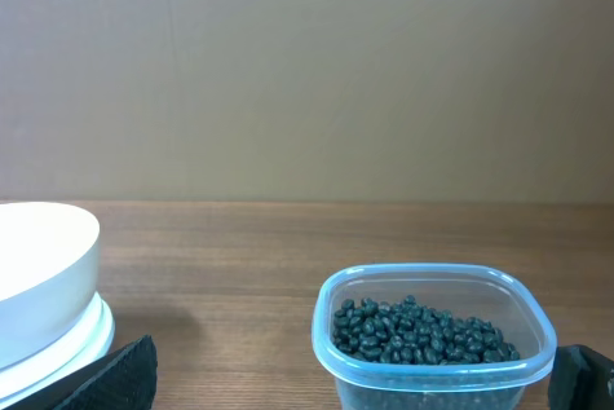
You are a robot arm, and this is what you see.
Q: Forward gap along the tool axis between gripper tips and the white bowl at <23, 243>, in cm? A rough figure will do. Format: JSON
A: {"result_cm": 24}
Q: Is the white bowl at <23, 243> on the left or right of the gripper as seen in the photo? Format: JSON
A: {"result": "left"}
